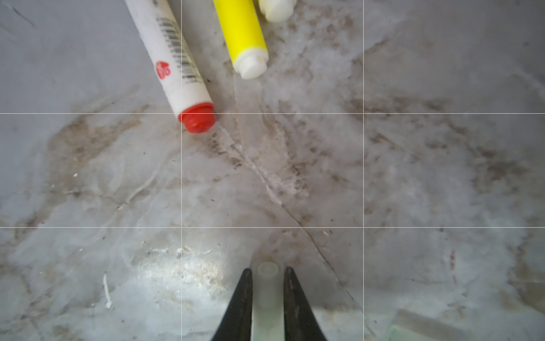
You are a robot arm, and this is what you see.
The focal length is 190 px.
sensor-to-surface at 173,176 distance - 95 mm
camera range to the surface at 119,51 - 90 mm
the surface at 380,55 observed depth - 85 mm
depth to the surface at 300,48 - 86 mm
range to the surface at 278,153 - 91 mm
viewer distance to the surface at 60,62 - 92 mm
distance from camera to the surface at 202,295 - 100 mm
